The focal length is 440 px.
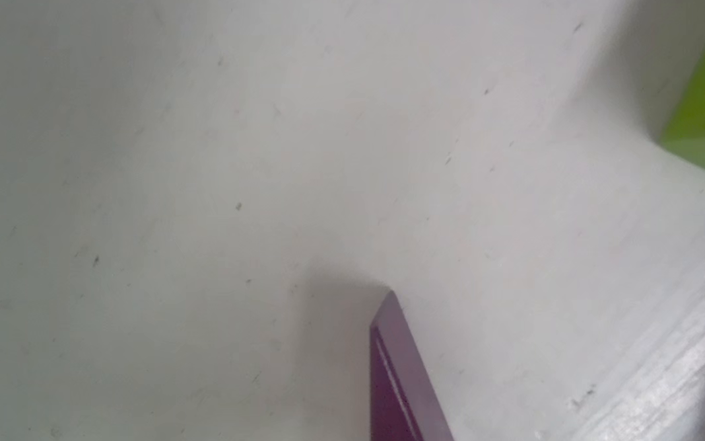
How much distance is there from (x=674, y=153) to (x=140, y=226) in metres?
0.141

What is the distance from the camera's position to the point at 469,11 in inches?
4.23

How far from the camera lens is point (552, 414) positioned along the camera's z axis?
0.111m

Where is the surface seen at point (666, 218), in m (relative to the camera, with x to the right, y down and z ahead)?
(0.076, 0.000, 0.100)

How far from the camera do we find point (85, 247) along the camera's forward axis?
141mm

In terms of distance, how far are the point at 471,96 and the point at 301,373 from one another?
8.4cm

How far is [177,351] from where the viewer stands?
0.136 m

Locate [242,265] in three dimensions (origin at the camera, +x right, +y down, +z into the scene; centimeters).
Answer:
(-3.0, 1.2, 12.9)

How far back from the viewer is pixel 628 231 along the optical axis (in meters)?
0.102

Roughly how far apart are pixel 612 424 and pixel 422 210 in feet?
0.242

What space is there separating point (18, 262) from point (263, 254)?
0.079 meters

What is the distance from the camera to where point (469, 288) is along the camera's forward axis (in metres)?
0.113

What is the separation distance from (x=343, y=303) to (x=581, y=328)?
0.208 ft

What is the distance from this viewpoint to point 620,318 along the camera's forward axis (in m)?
0.104

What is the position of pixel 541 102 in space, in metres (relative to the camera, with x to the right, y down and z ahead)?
(0.046, -0.026, 0.105)

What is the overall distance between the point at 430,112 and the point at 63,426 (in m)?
0.147

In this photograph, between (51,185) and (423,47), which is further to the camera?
(51,185)

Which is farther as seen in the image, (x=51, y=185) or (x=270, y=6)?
(x=51, y=185)

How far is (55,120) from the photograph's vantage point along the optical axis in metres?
0.139

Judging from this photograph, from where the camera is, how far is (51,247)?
0.470ft

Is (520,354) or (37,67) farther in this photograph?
(37,67)
